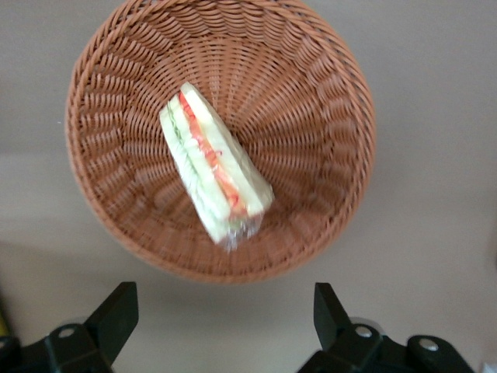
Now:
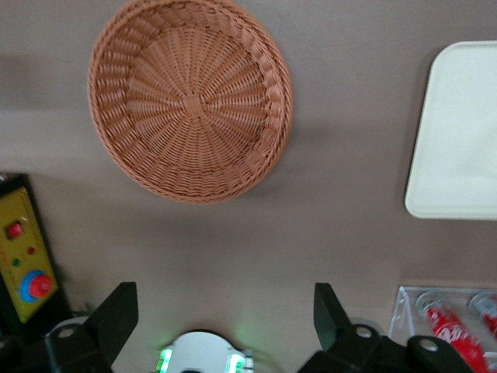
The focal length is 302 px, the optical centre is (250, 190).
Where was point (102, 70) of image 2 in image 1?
[89, 101]
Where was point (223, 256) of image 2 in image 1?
[254, 338]
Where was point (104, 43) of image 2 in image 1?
[91, 62]
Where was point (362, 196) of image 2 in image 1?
[445, 260]
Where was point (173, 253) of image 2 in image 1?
[186, 337]
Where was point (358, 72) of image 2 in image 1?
[454, 99]
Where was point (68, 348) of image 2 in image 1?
on the gripper
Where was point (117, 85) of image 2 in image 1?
[110, 122]
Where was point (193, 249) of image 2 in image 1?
[214, 331]
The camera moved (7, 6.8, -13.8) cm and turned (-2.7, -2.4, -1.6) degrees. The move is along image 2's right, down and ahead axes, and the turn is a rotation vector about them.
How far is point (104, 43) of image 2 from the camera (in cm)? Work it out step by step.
In image 1: (91, 62)
Lens distortion: small
Corrected for the turn = (91, 62) rotated by (2.7, 2.4, 1.6) degrees = (107, 43)
Parallax in x = 107 - 104 = 3 px, too small to triangulate
Depth by eye ≈ 39.9 cm
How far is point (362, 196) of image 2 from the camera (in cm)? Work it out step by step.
In image 1: (445, 260)
Lens distortion: small
Corrected for the turn = (445, 260) rotated by (2.7, 2.4, 1.6) degrees = (459, 253)
Parallax in x = 459 - 362 = 97 px
Pixels from centre = 459 - 250 = 209 px
Depth = (focal length * move right - pixels from centre * move ahead) / parallax = (302 * 7 - 209 * (-13.8)) / 97 = (2114 - (-2884.2)) / 97 = 4998.2 / 97 = 51.5 cm
